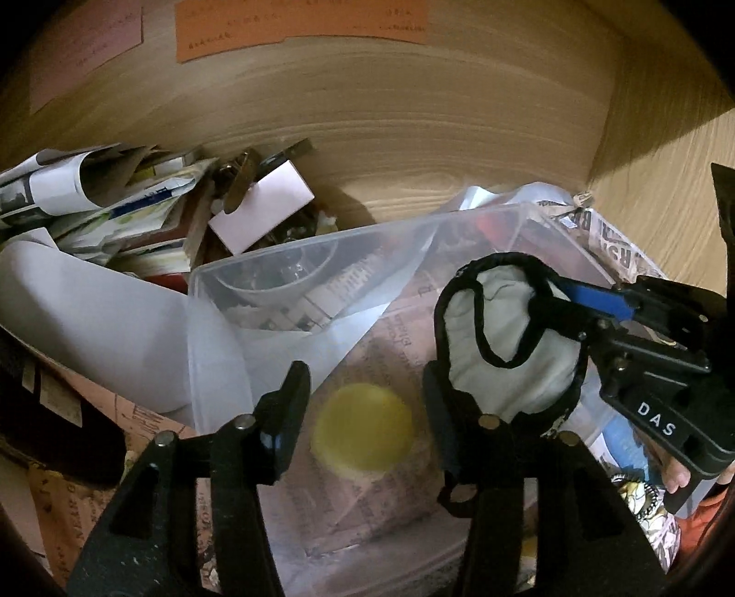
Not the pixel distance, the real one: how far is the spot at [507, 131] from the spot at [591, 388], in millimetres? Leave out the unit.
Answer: 277
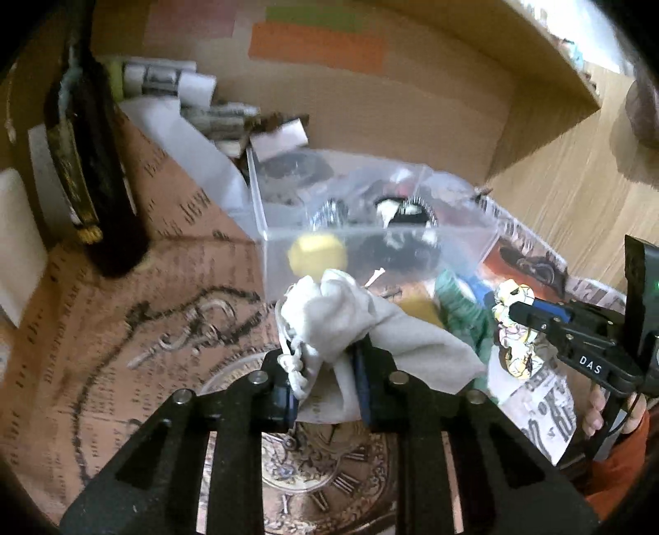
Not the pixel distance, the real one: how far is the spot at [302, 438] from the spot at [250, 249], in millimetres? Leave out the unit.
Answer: 181
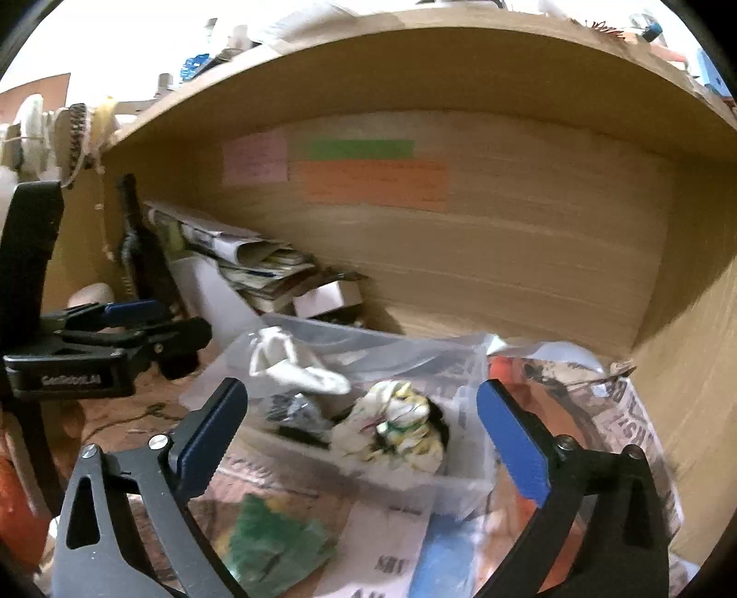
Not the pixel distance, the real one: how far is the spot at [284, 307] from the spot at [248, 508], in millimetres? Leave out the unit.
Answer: 261
